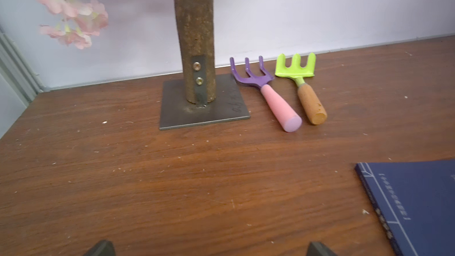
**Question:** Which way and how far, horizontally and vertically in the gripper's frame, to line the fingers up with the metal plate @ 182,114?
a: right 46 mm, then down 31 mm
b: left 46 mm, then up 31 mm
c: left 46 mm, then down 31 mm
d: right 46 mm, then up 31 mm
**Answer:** c

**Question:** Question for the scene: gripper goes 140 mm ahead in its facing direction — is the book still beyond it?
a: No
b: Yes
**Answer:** a

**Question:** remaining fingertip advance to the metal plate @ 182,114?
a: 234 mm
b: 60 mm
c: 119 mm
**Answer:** a

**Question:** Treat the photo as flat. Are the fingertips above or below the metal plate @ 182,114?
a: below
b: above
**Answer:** a

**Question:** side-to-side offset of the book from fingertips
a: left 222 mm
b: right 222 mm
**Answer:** b

